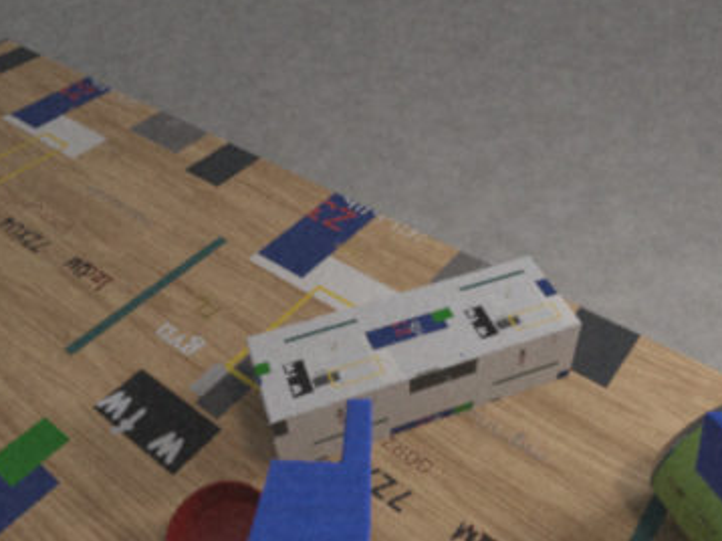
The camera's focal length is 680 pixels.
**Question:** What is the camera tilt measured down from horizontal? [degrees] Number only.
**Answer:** 44

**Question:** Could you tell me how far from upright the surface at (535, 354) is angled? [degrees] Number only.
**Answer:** 0

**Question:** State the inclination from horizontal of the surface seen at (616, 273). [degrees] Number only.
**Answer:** 0

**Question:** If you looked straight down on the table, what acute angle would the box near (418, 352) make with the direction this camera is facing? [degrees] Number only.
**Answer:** 74

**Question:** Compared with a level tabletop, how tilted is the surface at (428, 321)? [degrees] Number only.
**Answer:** 0

